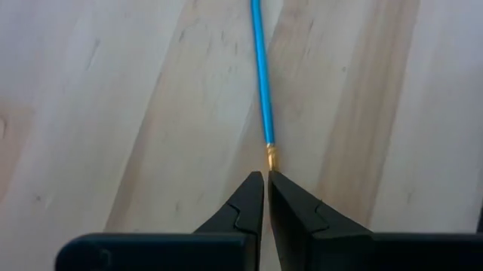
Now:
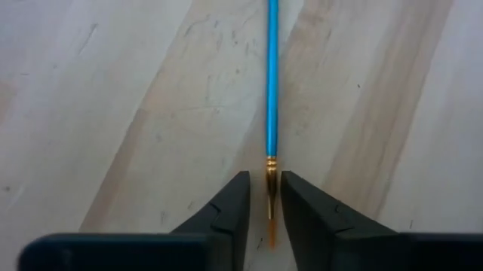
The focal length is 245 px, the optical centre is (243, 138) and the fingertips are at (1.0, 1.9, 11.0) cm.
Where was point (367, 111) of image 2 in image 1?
[353, 92]
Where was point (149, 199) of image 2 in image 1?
[162, 200]
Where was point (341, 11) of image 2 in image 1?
[319, 5]
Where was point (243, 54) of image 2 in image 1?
[233, 52]
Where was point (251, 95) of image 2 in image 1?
[244, 90]
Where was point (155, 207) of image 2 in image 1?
[168, 206]
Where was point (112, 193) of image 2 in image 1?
[130, 196]
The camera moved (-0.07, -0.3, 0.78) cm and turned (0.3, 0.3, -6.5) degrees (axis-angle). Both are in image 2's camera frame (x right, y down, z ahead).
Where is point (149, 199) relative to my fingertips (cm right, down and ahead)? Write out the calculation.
In image 1: (162, 200)
Lens distortion: small, but the parallax is too slight for a reliable depth
Estimated depth ≈ 9.4 cm
Right of the camera = (x - centre x) · depth / focal length = (149 - 243) · 9.4 / 245 = -3.6 cm
Down from the camera = (y - centre y) · depth / focal length = (199 - 138) · 9.4 / 245 = 2.3 cm
Offset = (right, down, depth) - fingertips = (-3.6, 2.3, 9.4) - (1.0, 1.9, 11.0) = (-4.6, 0.4, -1.6) cm
If I closed now, would that point be between the fingertips? maybe
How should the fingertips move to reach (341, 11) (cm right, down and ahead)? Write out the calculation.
In image 1: (319, 5)
Lens distortion: small
Corrected for the turn = (319, 5) rotated by (-0.3, -0.3, 6.5) degrees = (332, 16)
Parallax in x = 332 - 341 = -9 px, too small to triangulate
Estimated depth ≈ 10.6 cm
Right of the camera = (x - centre x) · depth / focal length = (341 - 243) · 10.6 / 245 = 4.2 cm
Down from the camera = (y - centre y) · depth / focal length = (11 - 138) · 10.6 / 245 = -5.5 cm
Offset = (right, down, depth) - fingertips = (4.2, -5.5, 10.6) - (1.0, 1.9, 11.0) = (3.2, -7.4, -0.4) cm
If I closed now, would that point be between the fingertips? no
